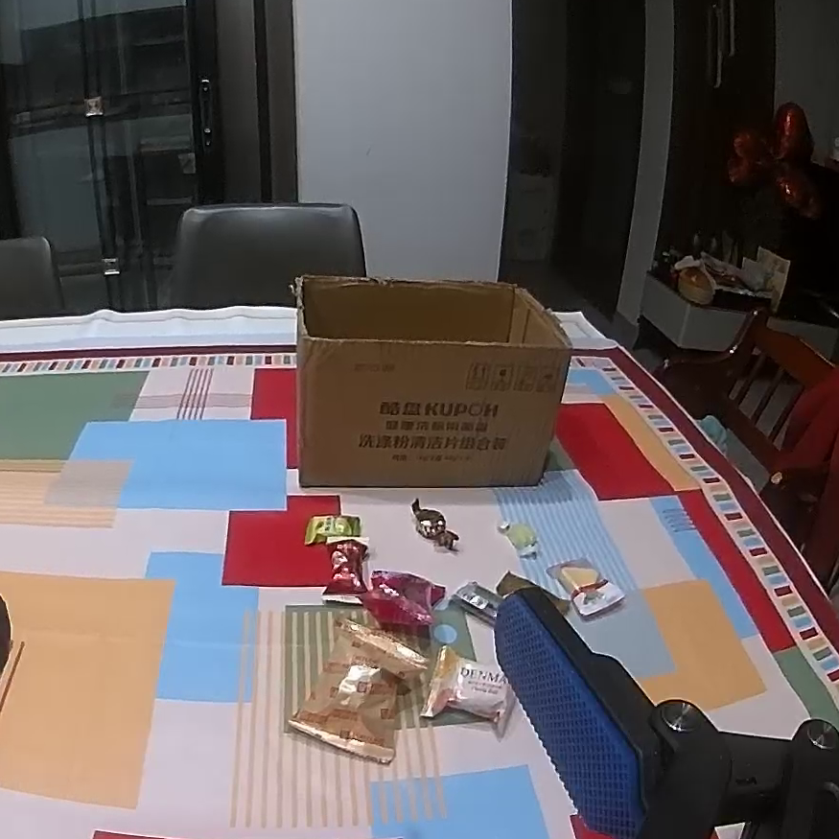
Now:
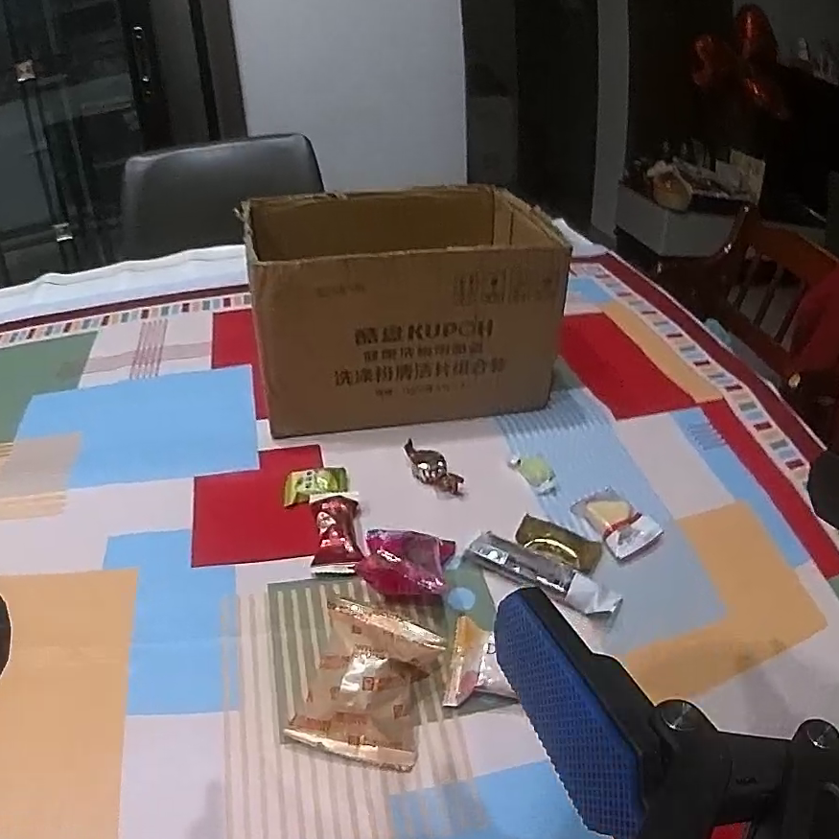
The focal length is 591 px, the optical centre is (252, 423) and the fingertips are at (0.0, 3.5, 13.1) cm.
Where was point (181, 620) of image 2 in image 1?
[209, 626]
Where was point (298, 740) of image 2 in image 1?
[299, 730]
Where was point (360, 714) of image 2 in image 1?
[352, 711]
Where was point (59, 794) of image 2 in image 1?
[91, 757]
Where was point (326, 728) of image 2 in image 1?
[323, 722]
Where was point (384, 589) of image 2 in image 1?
[382, 617]
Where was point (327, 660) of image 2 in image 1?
[329, 666]
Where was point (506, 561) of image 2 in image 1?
[485, 607]
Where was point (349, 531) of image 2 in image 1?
[358, 569]
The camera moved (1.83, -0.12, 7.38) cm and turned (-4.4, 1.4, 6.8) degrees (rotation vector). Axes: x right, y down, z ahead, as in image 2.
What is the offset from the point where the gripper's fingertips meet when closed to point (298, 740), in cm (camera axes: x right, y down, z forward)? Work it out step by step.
Same point in image 1: (299, 730)
Lens distortion: noticeable, but triangulation still works here
Corrected for the turn = (299, 730) rotated by (4.4, -1.4, -6.8) degrees = (315, 667)
Disparity in y = 667 - 740 = -73 px
Pixels from centre = 667 - 423 = 244 px
Depth = (focal length * move down - pixels from centre * move ahead) / disparity = (591 * (-0.12) - 244 * 7.38) / (-73) = (-70.92 - 1800.72) / (-73) = -1871.64 / (-73) = 25.6 cm
Right of the camera ~ 2.2 cm
Down from the camera ~ 15.3 cm
Offset = (right, down, depth) - fingertips = (2.2, 15.3, 25.6) - (0.0, 3.5, 13.1) = (2.2, 11.8, 12.5) cm
Would the fingertips close on that exact spot? no
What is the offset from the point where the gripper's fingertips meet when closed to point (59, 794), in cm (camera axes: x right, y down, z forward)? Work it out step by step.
Same point in image 1: (91, 757)
Lens distortion: too large to triangulate
Estimated depth ~ 25.3 cm
Right of the camera ~ -10.1 cm
Down from the camera ~ 19.4 cm
Offset = (right, down, depth) - fingertips = (-10.1, 19.4, 25.3) - (0.0, 3.5, 13.1) = (-10.1, 15.9, 12.2) cm
Would the fingertips close on that exact spot? no
